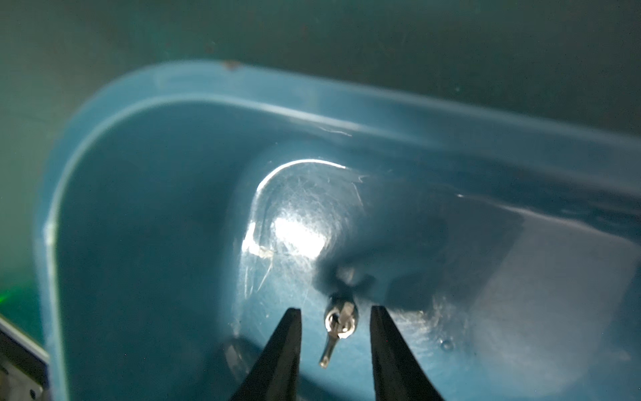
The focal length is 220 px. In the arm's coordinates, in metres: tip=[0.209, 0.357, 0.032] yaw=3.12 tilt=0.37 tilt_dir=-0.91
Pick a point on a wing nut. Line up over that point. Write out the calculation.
Wing nut: at (339, 321)
Going straight down, the gripper lands at: (339, 300)
Offset right in the image ≈ 0.001 m
Offset up in the image ≈ -0.009 m
Image right, in the arm's axes = (cos(yaw), sin(yaw)) = (cos(3.12), sin(3.12)) = (-1.000, 0.022)
Image up, in the arm's axes = (-sin(yaw), cos(yaw)) = (-0.022, -1.000)
Move = offset right × image right + offset up × image up = 0.001 × (-1.000, 0.022) + (-0.009) × (-0.022, -1.000) = (-0.001, 0.009) m
Goal = tip + move = (0.209, 0.357) + (-0.001, 0.009) = (0.208, 0.366) m
Length of the move = √((-0.001)² + 0.009²) = 0.009 m
Lined up before moving (within 0.02 m)? 0.009 < 0.02, so yes
